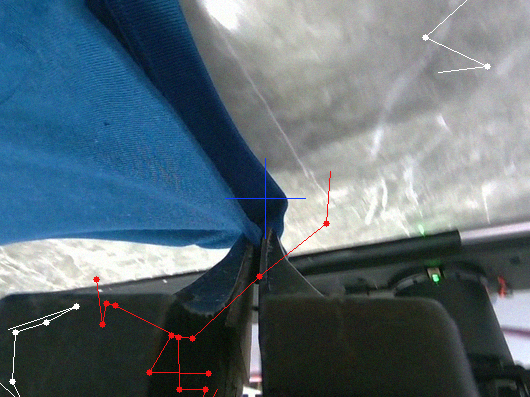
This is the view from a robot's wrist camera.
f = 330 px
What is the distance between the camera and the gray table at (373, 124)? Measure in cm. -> 14.9
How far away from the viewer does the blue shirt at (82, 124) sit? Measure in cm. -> 15.1
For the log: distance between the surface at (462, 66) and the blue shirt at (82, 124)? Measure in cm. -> 16.5
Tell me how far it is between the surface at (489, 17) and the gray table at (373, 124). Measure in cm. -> 5.5
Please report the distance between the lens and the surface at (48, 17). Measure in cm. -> 11.5
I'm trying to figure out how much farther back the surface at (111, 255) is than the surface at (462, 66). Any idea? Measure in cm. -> 13.3
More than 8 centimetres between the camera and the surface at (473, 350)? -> yep
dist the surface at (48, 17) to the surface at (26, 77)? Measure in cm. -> 3.5
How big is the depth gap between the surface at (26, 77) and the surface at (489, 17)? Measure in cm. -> 2.5
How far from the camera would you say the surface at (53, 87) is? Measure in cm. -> 13.8
